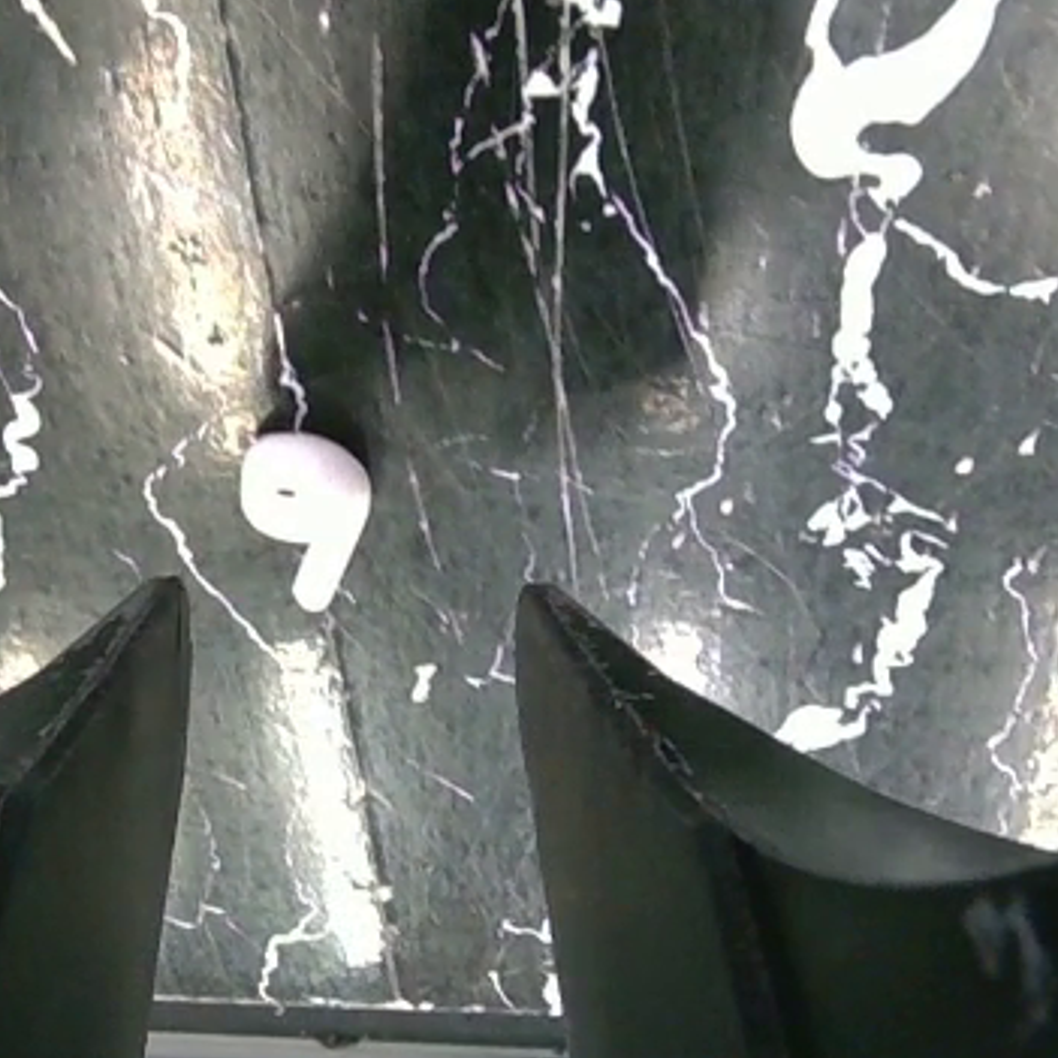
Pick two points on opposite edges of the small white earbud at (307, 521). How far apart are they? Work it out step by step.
Physical span ~ 1.7 cm
Endpoints: (248, 521), (366, 521)
Span in pixels = 366 - 248 = 118 px
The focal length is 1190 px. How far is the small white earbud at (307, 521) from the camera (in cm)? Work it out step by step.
Distance from the camera = focal length * physical span / span in pixels = 1190 * 1.7 / 118 = 17.1 cm
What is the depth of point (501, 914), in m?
0.224
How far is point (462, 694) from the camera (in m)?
0.195
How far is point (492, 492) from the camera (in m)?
0.173
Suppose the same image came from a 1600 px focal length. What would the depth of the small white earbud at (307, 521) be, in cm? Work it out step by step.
Distance from the camera = focal length * physical span / span in pixels = 1600 * 1.7 / 118 = 23.1 cm
